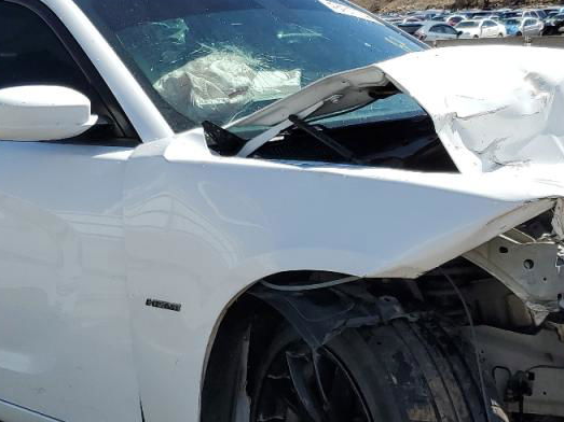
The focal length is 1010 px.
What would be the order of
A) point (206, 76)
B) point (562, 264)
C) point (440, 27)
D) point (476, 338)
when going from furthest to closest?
1. point (440, 27)
2. point (206, 76)
3. point (476, 338)
4. point (562, 264)

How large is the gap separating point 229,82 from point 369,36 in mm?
856

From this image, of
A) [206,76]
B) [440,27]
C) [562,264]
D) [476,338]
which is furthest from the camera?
[440,27]

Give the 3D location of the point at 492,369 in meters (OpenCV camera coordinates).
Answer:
(0.53, 0.40, 2.55)

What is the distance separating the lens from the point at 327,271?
2385mm

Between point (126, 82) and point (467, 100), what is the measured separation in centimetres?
103

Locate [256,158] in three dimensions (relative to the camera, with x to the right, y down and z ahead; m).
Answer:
(-0.07, -0.13, 2.58)

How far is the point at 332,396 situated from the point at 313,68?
1.27 m

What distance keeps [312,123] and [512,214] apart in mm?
905

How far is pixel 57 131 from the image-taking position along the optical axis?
2.76m

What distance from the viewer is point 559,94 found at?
256cm

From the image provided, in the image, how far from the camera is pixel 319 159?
8.56 ft

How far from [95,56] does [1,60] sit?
0.48 m

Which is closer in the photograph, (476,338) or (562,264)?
(562,264)

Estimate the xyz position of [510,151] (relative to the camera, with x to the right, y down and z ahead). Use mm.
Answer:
(529, -138, 2335)

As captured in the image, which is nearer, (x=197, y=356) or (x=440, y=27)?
(x=197, y=356)

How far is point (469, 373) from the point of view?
230cm

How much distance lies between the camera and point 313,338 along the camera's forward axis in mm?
2277

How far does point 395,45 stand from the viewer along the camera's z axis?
3.81 meters

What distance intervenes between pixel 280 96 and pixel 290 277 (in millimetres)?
793

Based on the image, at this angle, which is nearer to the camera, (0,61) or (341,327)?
(341,327)

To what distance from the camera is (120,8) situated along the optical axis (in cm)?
321

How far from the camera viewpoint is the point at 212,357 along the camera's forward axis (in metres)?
2.63
